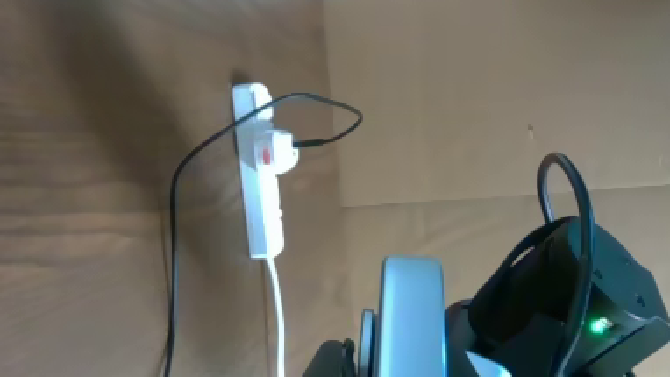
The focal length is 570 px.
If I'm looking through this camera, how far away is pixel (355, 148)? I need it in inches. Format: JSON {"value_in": 43.8}
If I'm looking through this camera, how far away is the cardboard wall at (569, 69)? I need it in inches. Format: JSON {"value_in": 38.0}
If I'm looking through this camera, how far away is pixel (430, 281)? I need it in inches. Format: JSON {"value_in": 3.7}
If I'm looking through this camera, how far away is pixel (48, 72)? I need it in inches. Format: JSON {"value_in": 15.7}
